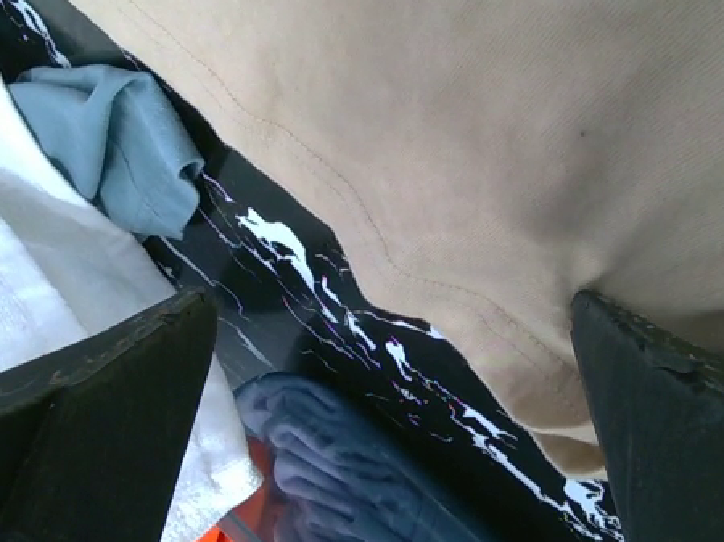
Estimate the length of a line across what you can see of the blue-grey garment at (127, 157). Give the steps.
Actual size: about 8.0 cm
Opposite edges: (68, 69), (179, 235)
Size in the image = sqrt((179 - 68)^2 + (235 - 69)^2) = 200 px
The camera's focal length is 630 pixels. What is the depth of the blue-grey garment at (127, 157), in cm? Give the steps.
Distance = focal length * actual size / size in the image = 630 * 8.0 / 200 = 25.2 cm
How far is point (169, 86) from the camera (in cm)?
22.1
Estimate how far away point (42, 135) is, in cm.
27.7
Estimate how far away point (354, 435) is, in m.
0.265
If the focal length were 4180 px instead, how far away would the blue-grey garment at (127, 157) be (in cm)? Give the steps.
Distance = focal length * actual size / size in the image = 4180 * 8.0 / 200 = 167.2 cm
